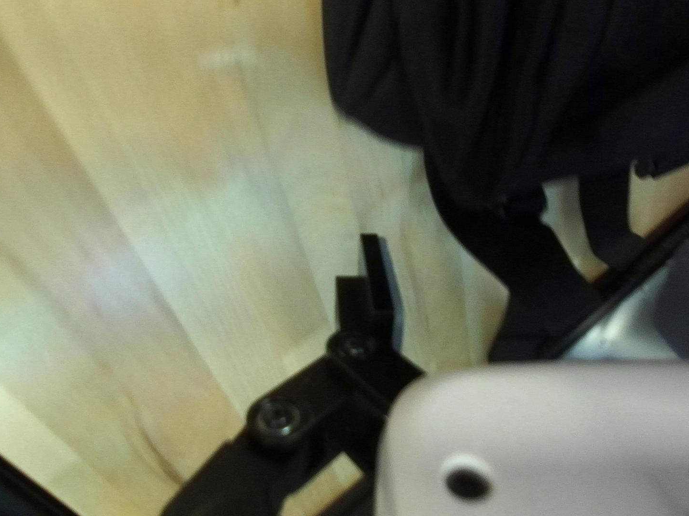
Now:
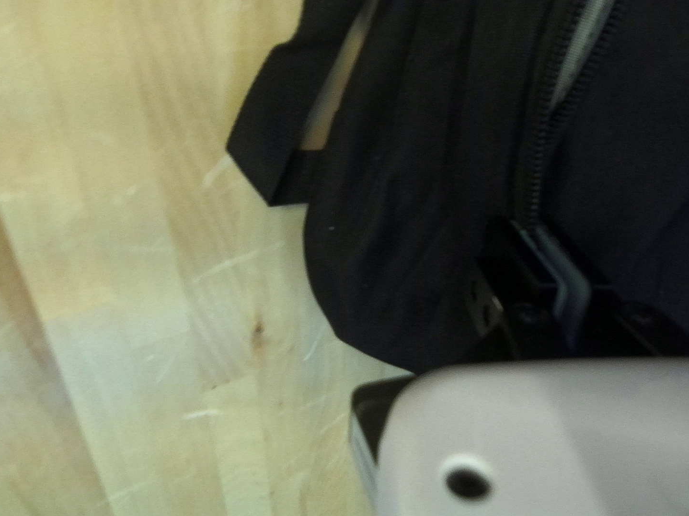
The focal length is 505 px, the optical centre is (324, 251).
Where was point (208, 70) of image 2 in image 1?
out of view
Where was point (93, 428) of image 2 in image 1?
[47, 73]
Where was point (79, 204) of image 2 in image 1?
out of view
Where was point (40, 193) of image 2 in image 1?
out of view
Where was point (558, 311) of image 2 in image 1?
on the gripper
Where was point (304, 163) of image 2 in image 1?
out of view
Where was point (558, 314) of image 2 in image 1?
on the gripper
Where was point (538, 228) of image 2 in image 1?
on the gripper
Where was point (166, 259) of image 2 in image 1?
out of view
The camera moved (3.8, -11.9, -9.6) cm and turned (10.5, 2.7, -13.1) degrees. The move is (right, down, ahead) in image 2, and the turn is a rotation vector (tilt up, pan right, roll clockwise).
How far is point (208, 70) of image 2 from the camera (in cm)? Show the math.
Match in image 1: out of view, so can't triangulate
Depth ≈ 19.0 cm
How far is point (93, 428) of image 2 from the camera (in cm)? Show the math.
Match in image 1: (47, 73)
Lens distortion: small
Corrected for the turn = (47, 73) rotated by (-10.5, -2.7, 13.1) degrees = (68, 110)
Disparity in y = 110 - 428 = -318 px
Pixels from centre = 110 - 251 = -141 px
Depth = (focal length * move down - pixels from centre * move ahead) / disparity = (505 * (-11.9) - (-141) * (-9.6)) / (-318) = (-6009.5 - 1353.6) / (-318) = -7363.1 / (-318) = 23.2 cm
